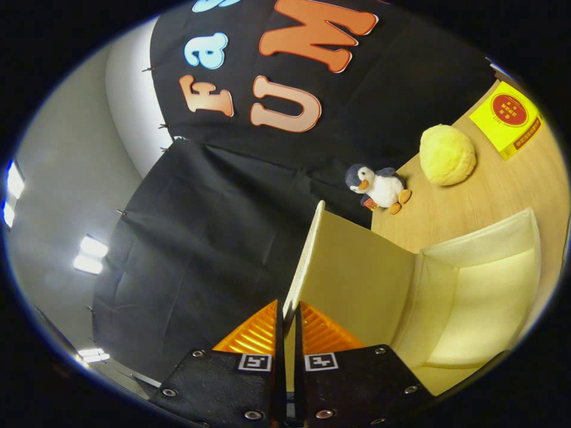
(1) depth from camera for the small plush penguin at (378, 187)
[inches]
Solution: Seen from the camera, the small plush penguin at (378, 187) lies at a depth of 22.5 inches.
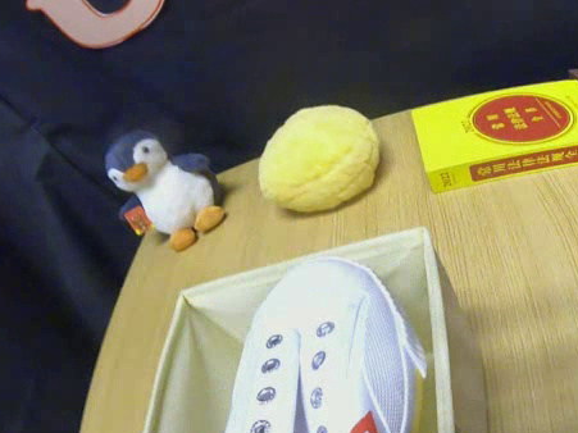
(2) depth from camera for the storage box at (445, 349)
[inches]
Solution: Seen from the camera, the storage box at (445, 349) lies at a depth of 6.8 inches.
